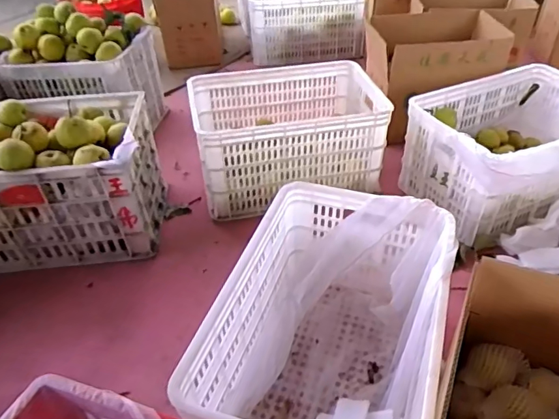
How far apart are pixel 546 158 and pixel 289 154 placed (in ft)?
2.097

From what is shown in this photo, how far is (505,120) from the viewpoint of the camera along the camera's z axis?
1.471m

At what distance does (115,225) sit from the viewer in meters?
1.160

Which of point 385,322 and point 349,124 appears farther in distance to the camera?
point 349,124

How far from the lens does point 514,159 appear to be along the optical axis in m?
1.042

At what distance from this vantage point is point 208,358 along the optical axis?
0.739 metres

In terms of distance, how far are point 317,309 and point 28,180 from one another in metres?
0.704

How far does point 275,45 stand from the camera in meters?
2.073

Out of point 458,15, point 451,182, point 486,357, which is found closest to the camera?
point 486,357

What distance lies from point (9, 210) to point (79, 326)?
30.2 centimetres

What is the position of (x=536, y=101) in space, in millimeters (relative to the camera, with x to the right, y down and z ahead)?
(800, -336, 1418)

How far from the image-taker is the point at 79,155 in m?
1.050

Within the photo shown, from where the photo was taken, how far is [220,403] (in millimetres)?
820

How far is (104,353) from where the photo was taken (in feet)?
3.350

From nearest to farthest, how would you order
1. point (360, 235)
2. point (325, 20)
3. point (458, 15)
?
point (360, 235) < point (458, 15) < point (325, 20)

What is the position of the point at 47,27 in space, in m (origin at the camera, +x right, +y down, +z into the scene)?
(-0.687, -0.543, 1.449)

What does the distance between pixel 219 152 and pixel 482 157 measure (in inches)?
24.95

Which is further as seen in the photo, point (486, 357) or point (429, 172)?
point (429, 172)

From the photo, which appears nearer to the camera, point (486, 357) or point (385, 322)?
point (486, 357)

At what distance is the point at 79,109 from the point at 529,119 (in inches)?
51.87

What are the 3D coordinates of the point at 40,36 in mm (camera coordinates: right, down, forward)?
(-690, -501, 1413)

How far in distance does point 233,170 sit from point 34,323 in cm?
57.9

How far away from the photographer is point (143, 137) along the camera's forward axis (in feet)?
4.102
